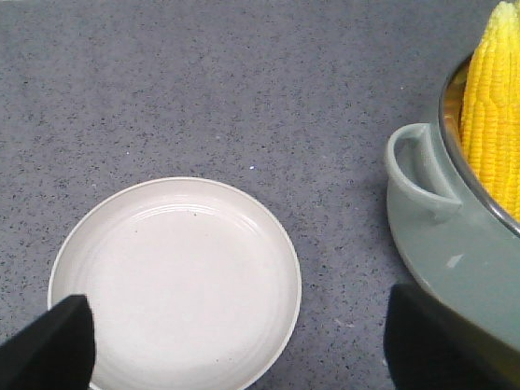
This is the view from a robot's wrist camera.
Suppose a fan blew on the corn from the side that faces the centre of the picture. Which way would it get pushed, right or left? right
Which side edge of the image, left or right, would the corn reach if pushed sideways along the longest route out? left
